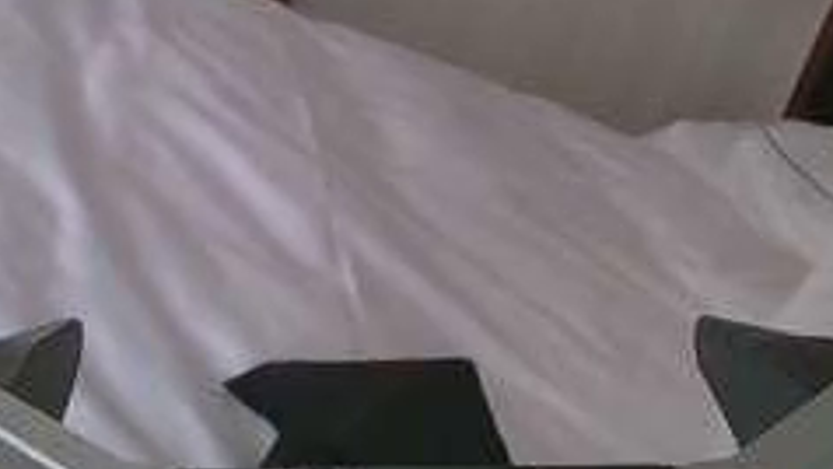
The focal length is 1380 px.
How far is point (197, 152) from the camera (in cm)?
113.3
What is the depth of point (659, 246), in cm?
138.3
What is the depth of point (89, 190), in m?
0.965
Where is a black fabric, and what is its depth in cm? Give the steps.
Position in the image: (362, 414)
Opposite edges: (261, 414), (488, 410)
Size in the image = sqrt((488 - 261)**2 + (414 - 410)**2) = 227 px
Physical size ~ 12.3 cm
Distance = focal length * physical size / size in the image = 1380 * 12.3 / 227 = 74.8 cm
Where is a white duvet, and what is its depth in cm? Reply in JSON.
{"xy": [96, 134], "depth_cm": 109.9}
